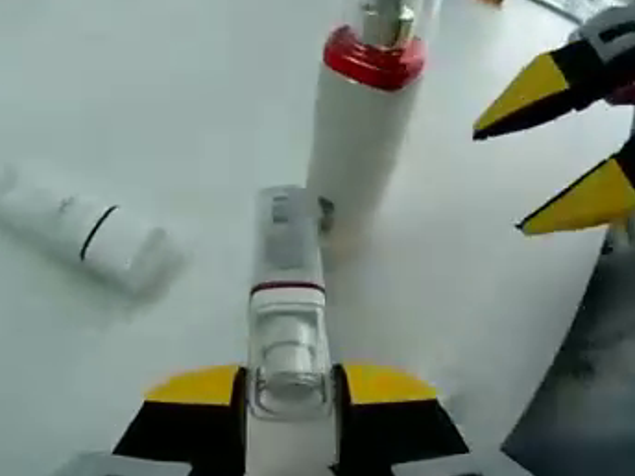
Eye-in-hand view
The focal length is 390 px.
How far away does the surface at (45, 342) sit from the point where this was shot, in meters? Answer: I'd estimate 0.180 m.
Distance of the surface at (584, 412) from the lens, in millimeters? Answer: Somewhere near 183 mm.
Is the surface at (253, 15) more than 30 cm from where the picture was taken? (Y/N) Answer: Y.
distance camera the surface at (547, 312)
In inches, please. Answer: I'd say 8.8 in.
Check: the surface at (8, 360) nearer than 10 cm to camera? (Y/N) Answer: N.
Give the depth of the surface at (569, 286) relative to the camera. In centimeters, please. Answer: Approximately 23.7 cm.
